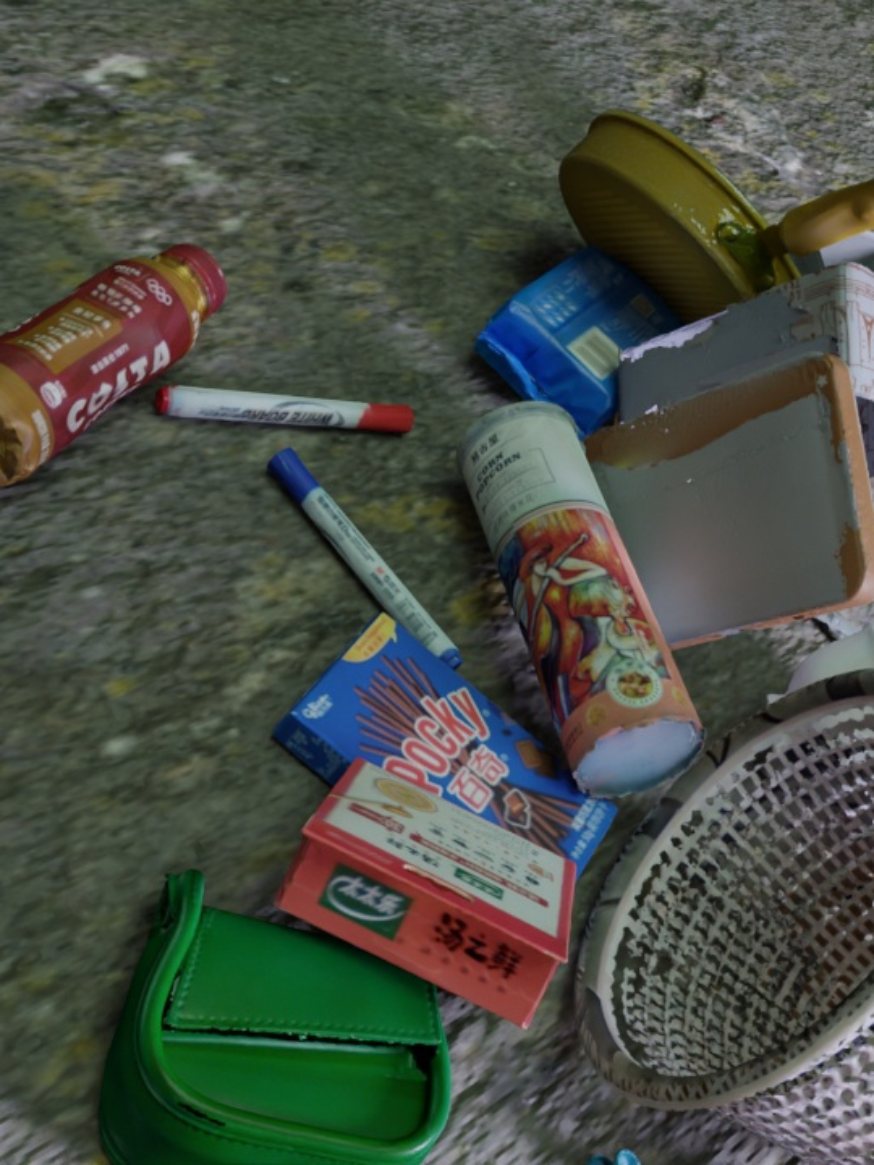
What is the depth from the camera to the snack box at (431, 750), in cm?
71.5
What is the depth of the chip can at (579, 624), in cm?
77.6
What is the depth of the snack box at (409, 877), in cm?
61.4
